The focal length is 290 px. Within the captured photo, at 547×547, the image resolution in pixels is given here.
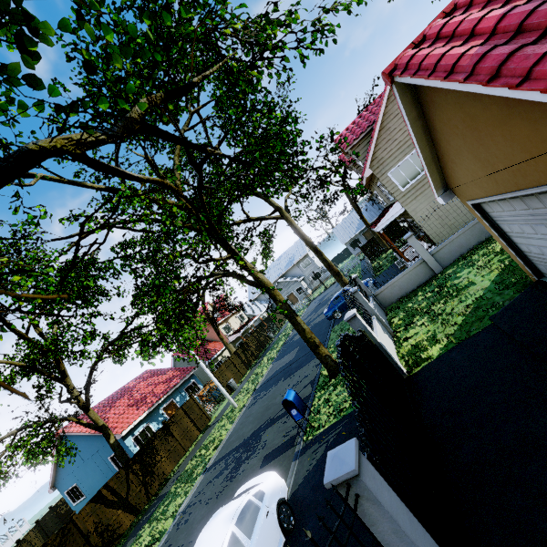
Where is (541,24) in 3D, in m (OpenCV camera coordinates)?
(2.81, -2.61, 3.09)

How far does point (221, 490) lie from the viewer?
37.0 feet

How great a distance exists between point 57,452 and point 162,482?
6.92 metres

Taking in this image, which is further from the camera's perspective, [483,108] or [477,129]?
[477,129]

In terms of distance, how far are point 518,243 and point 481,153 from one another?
3.20m

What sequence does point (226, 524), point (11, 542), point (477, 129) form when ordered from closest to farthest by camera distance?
point (477, 129), point (226, 524), point (11, 542)

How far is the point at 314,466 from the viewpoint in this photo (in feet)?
27.1

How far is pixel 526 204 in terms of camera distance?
539 centimetres

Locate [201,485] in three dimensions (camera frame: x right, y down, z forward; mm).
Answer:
(-3318, 9710, 13276)

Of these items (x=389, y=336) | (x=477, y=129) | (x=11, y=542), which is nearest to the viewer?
(x=477, y=129)

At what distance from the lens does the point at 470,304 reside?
9.36 metres

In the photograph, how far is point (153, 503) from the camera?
15.4 meters

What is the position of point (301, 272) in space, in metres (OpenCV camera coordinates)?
(5.21, -0.24, 54.63)

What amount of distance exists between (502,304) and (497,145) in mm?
5426

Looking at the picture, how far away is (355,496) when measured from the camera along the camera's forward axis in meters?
3.18

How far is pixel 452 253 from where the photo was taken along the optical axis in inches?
547

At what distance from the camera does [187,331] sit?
10.7 meters

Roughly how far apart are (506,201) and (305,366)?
45.6ft

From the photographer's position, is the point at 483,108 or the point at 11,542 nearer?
the point at 483,108

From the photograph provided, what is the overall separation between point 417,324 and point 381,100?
42.1 ft

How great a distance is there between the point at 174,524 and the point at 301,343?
14.6m

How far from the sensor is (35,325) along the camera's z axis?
17361 mm
